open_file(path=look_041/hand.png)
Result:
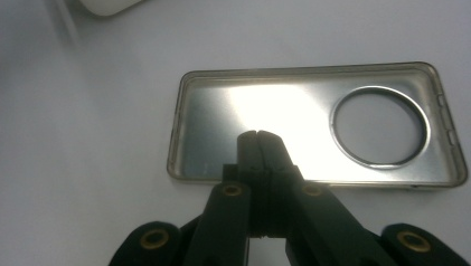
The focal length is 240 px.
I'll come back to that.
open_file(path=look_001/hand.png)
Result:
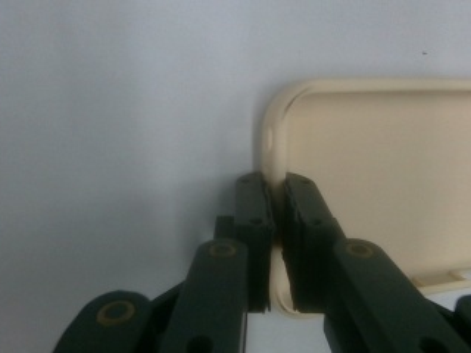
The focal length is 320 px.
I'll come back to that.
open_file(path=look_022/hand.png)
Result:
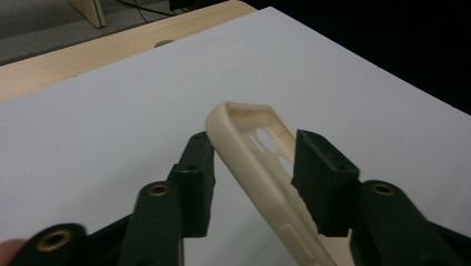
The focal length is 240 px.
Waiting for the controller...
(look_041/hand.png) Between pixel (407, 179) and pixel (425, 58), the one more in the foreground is pixel (407, 179).
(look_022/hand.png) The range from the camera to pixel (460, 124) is thirty-five centimetres.
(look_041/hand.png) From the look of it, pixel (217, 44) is nineteen centimetres from the camera.
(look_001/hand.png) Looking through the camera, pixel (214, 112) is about ten centimetres away.
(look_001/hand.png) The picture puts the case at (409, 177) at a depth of eleven centimetres.
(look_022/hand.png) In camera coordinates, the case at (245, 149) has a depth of eight centimetres.
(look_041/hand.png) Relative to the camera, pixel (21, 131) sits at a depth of eighteen centimetres.
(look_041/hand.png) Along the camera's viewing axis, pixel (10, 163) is eighteen centimetres out.
